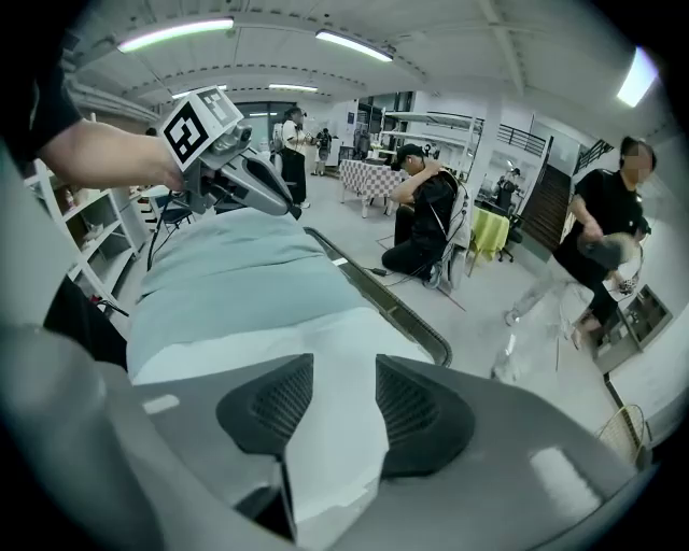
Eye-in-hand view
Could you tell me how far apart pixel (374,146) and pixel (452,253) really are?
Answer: 2290 mm
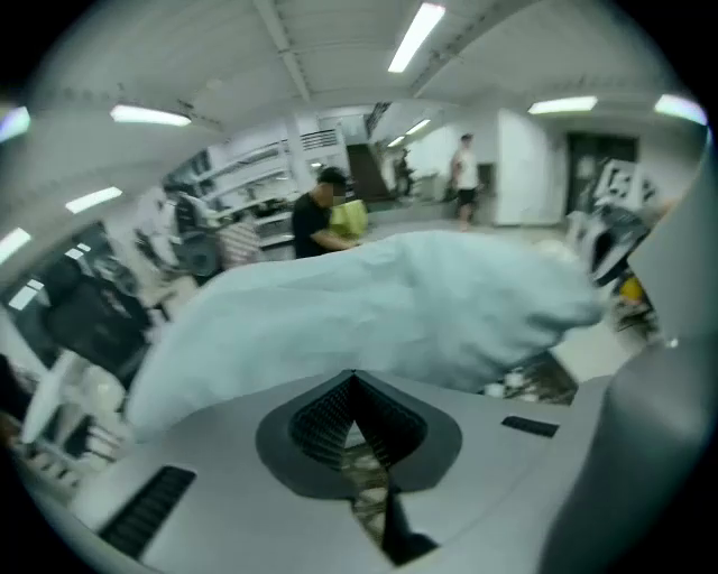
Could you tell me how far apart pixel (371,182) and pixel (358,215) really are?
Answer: 4645 mm
